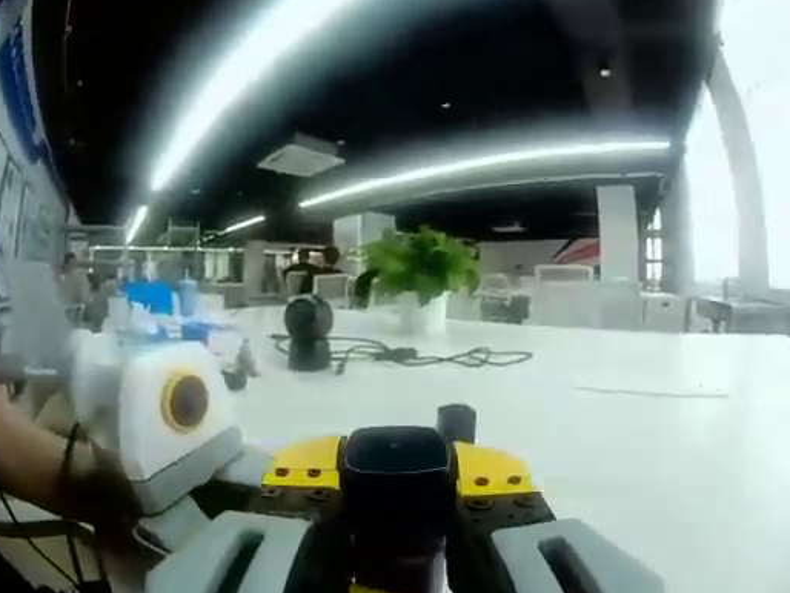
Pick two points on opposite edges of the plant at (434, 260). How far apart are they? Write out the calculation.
Real span ≈ 27.6 cm
Edges: (375, 279), (471, 249)
Span in pixels = sqrt((471 - 375)^2 + (279 - 249)^2) = 101 px
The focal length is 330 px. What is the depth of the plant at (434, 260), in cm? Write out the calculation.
Distance from the camera = focal length * real span / span in pixels = 330 * 27.6 / 101 = 90.2 cm
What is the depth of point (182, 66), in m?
1.62
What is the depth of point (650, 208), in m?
3.74
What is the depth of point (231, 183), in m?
4.11
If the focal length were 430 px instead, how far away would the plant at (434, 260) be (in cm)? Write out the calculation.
Distance from the camera = focal length * real span / span in pixels = 430 * 27.6 / 101 = 117.5 cm
